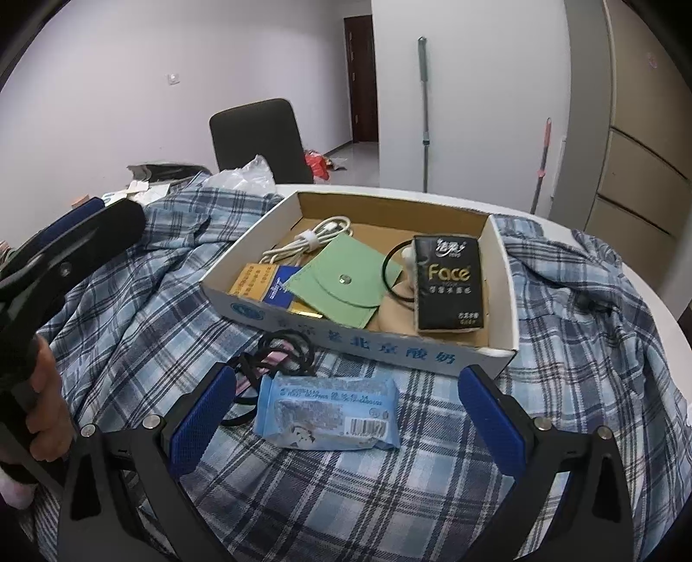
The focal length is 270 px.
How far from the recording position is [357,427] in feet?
0.407

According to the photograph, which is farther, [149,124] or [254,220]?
[149,124]

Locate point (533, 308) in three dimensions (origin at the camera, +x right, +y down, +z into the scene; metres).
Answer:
(0.180, 0.018, 0.207)

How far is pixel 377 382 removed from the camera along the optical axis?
0.145m

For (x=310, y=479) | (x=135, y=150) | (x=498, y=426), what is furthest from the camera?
(x=135, y=150)

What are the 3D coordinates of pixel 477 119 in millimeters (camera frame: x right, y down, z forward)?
(618, -790, 941)

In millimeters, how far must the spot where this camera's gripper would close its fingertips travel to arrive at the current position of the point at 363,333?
34

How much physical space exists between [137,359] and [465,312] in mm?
270

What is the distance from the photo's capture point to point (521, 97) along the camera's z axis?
75.8 centimetres

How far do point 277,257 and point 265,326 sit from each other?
0.091 metres

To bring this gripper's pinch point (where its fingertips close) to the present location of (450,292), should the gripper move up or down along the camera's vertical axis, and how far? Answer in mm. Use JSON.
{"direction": "up", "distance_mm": 34}

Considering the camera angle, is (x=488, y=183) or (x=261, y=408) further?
(x=488, y=183)

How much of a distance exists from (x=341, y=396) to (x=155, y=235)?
340 millimetres

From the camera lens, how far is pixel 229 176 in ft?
1.247

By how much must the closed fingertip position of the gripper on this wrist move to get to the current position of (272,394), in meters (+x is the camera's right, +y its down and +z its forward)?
(-0.041, 0.022, 0.007)

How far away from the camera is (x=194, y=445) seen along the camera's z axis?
0.210 ft

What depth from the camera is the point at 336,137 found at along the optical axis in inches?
130.29

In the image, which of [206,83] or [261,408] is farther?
[206,83]

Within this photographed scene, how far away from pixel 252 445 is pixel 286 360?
0.216ft

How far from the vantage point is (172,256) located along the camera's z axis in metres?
0.285

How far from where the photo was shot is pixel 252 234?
0.841 ft

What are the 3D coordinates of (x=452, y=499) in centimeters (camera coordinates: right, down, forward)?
(6.2, 12.2, 10.8)

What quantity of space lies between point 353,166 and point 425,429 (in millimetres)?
3161

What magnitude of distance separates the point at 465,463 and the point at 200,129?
2.144 m

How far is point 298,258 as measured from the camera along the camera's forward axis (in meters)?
0.274

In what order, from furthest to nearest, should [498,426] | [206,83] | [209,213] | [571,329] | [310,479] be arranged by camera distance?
[206,83] > [209,213] > [571,329] > [310,479] > [498,426]

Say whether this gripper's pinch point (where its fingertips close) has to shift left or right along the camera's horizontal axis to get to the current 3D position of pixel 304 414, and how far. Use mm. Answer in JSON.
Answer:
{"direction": "left", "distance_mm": 22}
